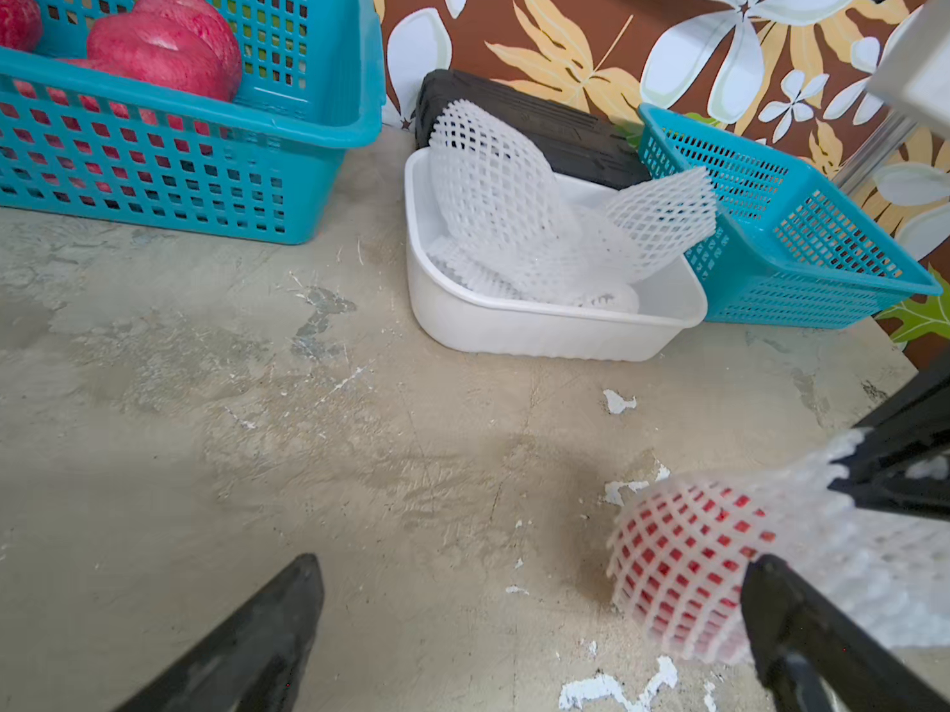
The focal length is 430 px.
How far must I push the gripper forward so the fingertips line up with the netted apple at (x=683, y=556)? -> about 5.0 cm
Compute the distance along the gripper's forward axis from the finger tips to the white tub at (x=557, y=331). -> about 20.5 cm
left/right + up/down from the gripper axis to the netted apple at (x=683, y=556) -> right: 5.6 cm; down: 5.7 cm
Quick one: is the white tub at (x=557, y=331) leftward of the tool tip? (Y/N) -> N
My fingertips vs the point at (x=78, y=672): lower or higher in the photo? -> higher
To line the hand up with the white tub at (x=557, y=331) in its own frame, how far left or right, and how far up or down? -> right: 1.5 cm; down: 4.3 cm
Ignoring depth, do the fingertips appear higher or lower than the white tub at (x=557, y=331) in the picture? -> lower
